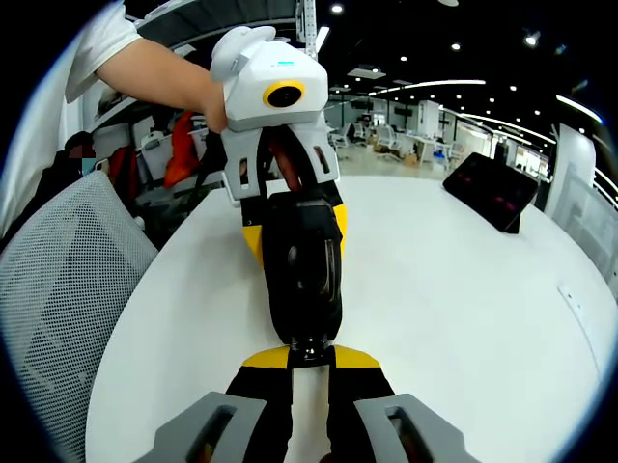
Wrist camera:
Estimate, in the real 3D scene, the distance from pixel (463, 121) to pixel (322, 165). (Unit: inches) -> ~234.2in
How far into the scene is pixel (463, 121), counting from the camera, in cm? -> ~340.4cm
